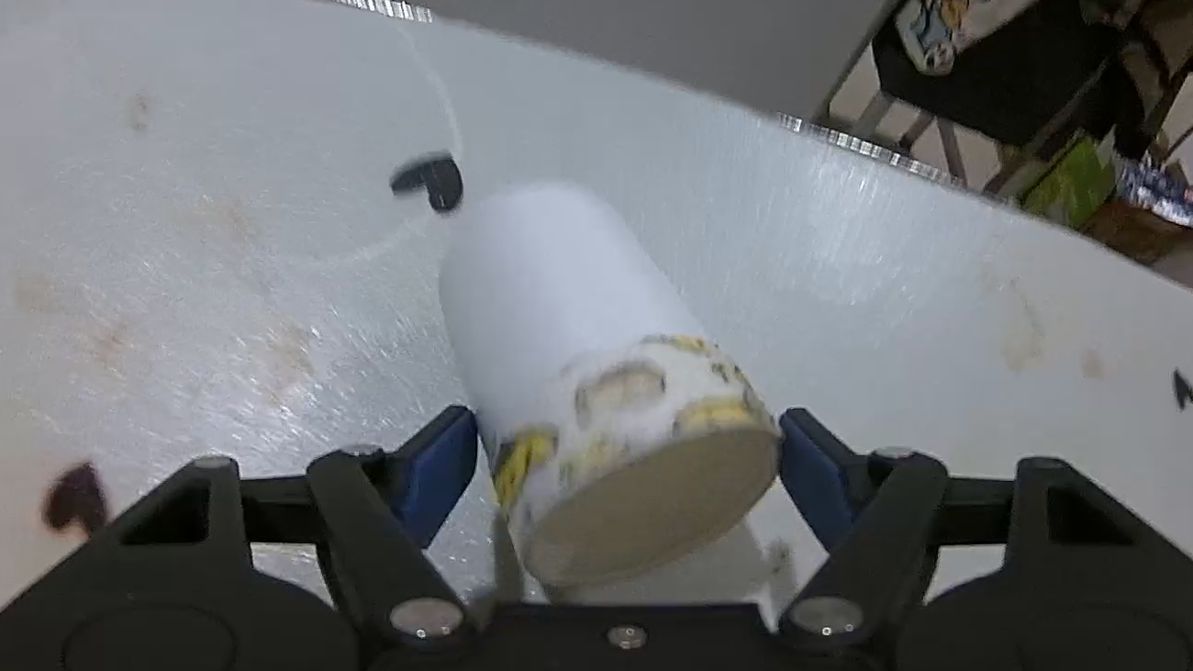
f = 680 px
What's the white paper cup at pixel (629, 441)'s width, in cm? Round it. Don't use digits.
five centimetres
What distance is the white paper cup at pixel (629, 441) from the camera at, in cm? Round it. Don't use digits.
eleven centimetres
